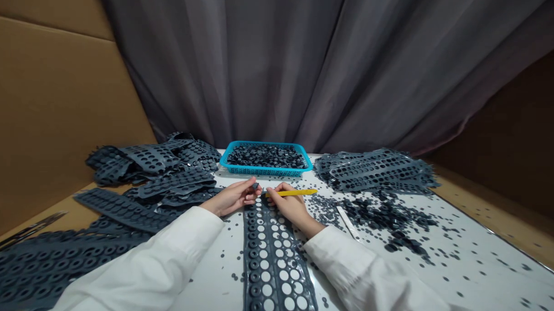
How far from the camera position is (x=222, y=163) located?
1.361 ft

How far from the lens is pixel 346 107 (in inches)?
19.57

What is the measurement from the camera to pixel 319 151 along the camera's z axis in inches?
25.17

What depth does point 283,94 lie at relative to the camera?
42.8 cm

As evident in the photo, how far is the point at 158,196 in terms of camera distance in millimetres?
318

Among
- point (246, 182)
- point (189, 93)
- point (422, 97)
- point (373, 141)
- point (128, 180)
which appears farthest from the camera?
point (373, 141)

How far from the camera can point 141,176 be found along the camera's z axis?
1.105ft

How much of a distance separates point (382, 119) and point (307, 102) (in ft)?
0.94

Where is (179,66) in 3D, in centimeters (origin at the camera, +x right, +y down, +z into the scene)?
(-27.5, -33.8, 35.5)

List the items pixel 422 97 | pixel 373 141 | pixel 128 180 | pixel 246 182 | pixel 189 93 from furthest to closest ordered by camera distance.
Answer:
1. pixel 373 141
2. pixel 422 97
3. pixel 189 93
4. pixel 128 180
5. pixel 246 182

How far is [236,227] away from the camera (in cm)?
29.6

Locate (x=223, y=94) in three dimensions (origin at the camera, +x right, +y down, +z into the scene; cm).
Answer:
(-16.4, -24.8, 40.8)

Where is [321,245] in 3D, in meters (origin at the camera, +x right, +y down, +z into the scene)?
(0.068, 0.192, 0.248)

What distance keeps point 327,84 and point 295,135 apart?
8.94 inches

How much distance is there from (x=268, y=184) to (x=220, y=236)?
0.653ft

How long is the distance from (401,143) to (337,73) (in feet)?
1.52

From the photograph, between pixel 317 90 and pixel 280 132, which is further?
pixel 280 132

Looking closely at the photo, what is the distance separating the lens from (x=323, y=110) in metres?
0.47

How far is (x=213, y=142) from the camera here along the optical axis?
56.4 cm

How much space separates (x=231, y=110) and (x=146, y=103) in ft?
0.97

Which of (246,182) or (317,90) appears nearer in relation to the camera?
(246,182)

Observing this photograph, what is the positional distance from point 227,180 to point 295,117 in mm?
356

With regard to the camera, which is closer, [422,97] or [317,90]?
[317,90]
